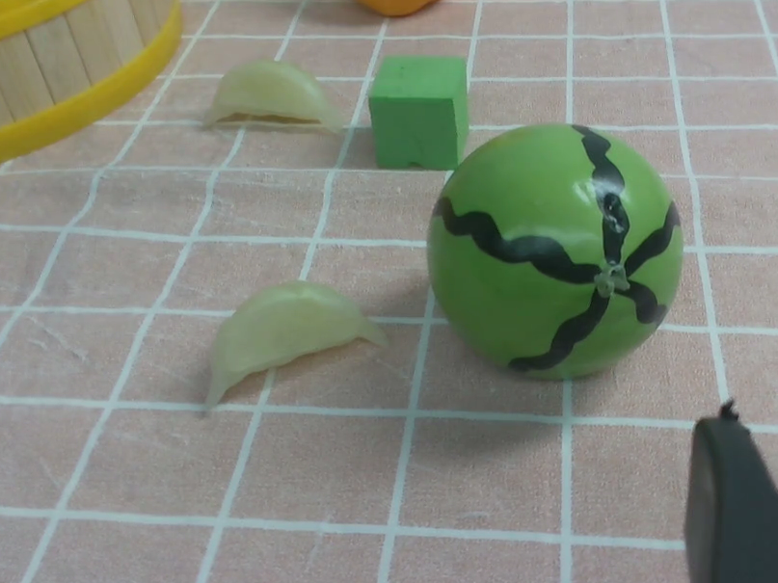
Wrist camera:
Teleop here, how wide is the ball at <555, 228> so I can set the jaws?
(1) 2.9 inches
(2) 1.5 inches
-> (1) 2.9 inches
